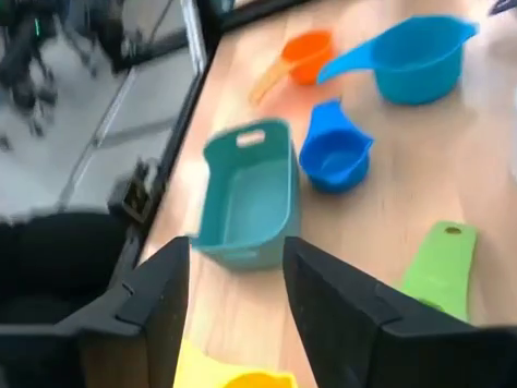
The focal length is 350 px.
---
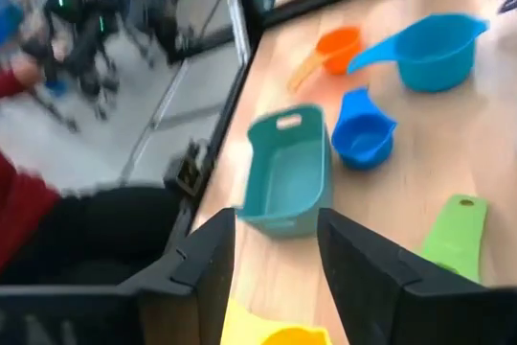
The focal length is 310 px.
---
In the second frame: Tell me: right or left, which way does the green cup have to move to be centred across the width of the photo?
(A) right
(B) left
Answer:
B
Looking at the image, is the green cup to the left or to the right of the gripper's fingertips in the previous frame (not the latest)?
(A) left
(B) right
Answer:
B
